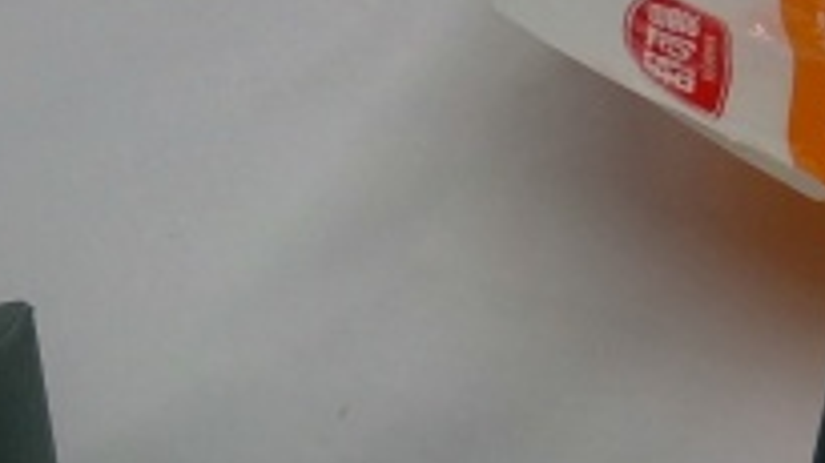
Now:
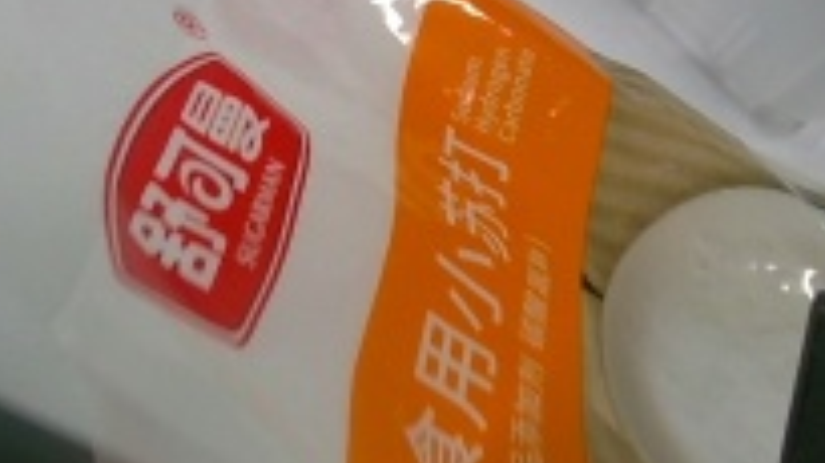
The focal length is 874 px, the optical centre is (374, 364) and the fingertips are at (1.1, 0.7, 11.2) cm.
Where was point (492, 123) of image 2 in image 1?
out of view
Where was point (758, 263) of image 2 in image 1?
out of view
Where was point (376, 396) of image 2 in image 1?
[805, 149]
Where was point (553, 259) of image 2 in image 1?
out of view
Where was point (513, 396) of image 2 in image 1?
out of view
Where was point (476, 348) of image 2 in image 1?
out of view
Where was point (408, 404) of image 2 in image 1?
out of view
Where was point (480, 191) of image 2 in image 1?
out of view
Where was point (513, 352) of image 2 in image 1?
out of view
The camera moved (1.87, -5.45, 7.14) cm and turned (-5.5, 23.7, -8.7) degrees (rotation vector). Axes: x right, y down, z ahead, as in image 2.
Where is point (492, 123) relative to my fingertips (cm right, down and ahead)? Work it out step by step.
Same point in image 1: out of view, so can't triangulate
Depth ≈ 14.0 cm
Right of the camera = (x − centre x) × depth / focal length = (492 − 374) × 14.0 / 874 = 1.9 cm
Down from the camera = (y − centre y) × depth / focal length = (123 − 364) × 14.0 / 874 = -3.9 cm
Offset = (right, down, depth) − fingertips = (1.9, -3.9, 14.0) − (1.1, 0.7, 11.2) = (0.8, -4.6, 2.8) cm
Would the fingertips close on that exact spot? no
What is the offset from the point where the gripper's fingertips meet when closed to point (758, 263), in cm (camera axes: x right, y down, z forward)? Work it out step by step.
Same point in image 1: out of view, so can't triangulate
Depth ≈ 14.8 cm
Right of the camera = (x − centre x) × depth / focal length = (758 − 374) × 14.8 / 874 = 6.5 cm
Down from the camera = (y − centre y) × depth / focal length = (263 − 364) × 14.8 / 874 = -1.7 cm
Offset = (right, down, depth) − fingertips = (6.5, -1.7, 14.8) − (1.1, 0.7, 11.2) = (5.4, -2.4, 3.6) cm
Would the fingertips close on that exact spot? no
